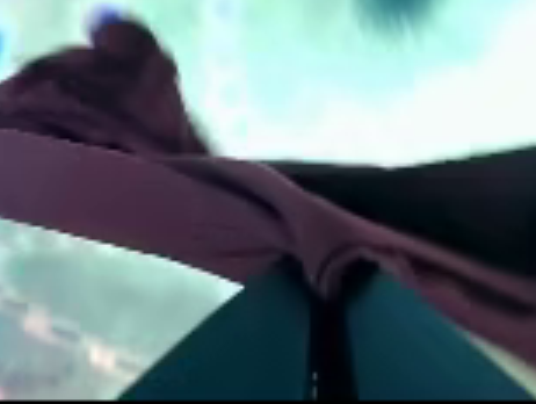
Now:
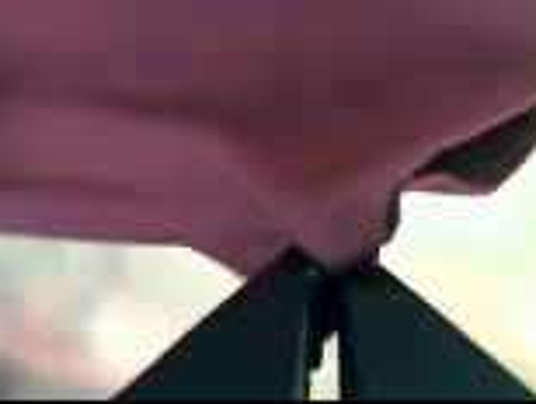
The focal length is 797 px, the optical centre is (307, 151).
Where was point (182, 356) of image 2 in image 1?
on the gripper
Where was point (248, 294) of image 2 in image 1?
on the gripper
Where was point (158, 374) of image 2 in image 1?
on the gripper
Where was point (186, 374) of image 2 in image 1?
on the gripper
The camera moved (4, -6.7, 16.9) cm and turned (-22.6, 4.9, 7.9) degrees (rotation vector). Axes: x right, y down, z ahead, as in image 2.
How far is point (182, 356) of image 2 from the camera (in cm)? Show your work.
Same point in image 1: it moves with the camera, so can't triangulate
Estimated depth ≈ 11.0 cm
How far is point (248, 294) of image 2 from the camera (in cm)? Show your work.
Same point in image 1: it moves with the camera, so can't triangulate
Estimated depth ≈ 13.2 cm
